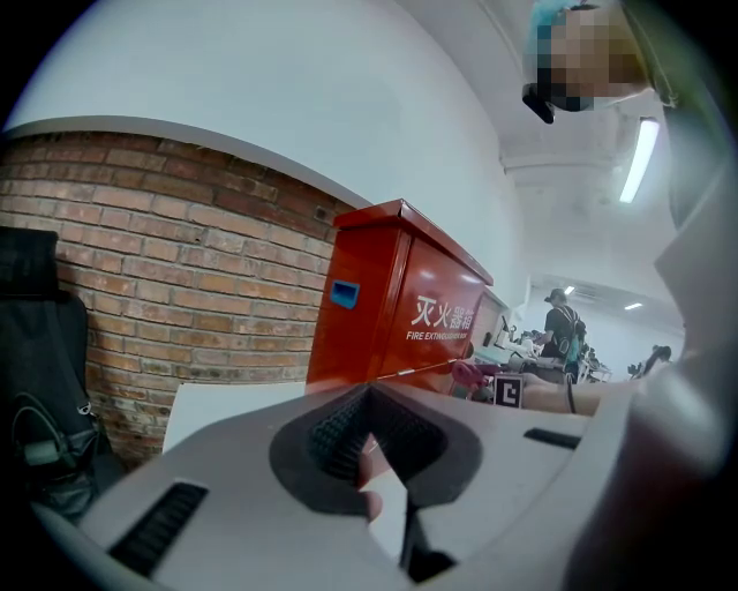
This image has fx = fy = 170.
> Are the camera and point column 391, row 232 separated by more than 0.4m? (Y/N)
N
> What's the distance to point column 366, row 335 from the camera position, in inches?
8.7in
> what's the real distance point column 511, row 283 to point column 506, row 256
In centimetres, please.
64.9cm
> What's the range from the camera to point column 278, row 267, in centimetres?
50.4cm
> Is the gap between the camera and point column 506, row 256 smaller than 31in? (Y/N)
N
